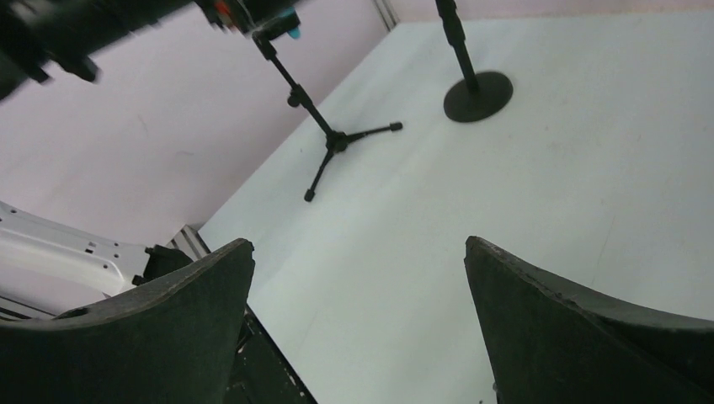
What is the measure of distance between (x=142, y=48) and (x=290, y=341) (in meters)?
0.59

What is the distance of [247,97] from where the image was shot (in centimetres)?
80.5

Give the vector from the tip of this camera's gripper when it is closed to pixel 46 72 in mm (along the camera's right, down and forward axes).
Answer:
(-236, -116, 121)

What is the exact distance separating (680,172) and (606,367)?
420 mm

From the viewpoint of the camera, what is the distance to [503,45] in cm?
64.2

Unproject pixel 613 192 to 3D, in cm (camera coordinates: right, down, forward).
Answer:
(27.5, -1.2, 39.0)

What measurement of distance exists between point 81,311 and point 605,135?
51.8 centimetres

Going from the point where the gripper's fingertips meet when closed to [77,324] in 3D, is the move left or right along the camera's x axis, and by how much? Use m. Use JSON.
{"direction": "left", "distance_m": 0.047}

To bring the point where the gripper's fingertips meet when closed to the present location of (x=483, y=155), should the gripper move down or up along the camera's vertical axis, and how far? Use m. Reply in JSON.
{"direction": "up", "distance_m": 0.086}

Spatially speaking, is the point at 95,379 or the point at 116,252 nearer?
the point at 95,379

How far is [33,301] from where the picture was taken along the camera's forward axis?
68.6 cm

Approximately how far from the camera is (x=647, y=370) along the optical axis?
56mm

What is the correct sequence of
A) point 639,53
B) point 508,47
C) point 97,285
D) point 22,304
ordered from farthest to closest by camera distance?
point 22,304, point 508,47, point 639,53, point 97,285

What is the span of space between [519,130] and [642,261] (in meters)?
0.24

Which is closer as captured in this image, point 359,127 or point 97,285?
point 97,285

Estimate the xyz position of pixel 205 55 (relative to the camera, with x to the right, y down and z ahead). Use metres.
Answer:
(-0.312, -0.299, 0.729)

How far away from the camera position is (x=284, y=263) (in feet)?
1.91

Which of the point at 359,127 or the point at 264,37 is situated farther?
the point at 359,127

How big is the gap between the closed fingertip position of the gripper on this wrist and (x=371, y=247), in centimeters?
36.5

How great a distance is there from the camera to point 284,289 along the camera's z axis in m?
0.55

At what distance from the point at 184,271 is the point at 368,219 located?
449 millimetres

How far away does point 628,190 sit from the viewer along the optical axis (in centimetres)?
38.3

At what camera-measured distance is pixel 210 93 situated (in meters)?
0.76

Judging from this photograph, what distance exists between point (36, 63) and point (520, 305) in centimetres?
34.2

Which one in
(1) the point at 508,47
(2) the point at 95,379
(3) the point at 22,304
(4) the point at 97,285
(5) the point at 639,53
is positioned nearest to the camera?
(2) the point at 95,379

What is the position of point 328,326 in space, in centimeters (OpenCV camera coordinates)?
(-4.0, 15.9, 47.0)

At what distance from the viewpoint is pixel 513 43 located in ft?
2.07
